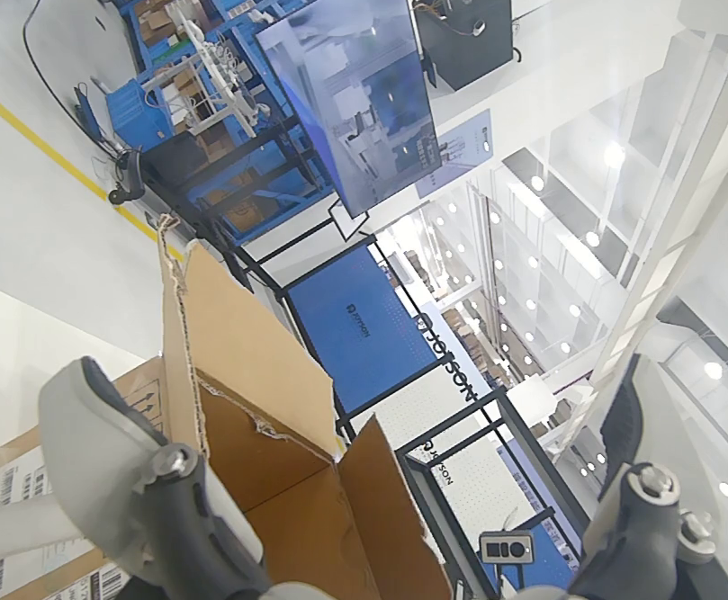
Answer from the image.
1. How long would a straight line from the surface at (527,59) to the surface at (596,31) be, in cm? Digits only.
74
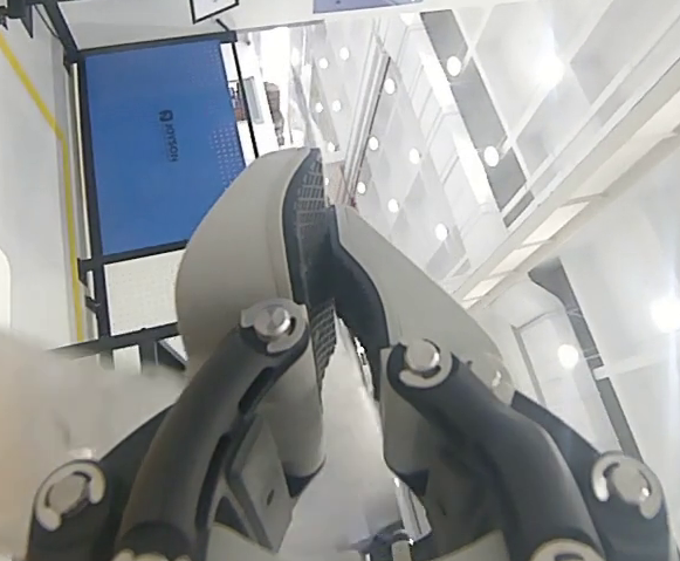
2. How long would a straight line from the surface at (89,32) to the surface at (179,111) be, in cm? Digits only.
81
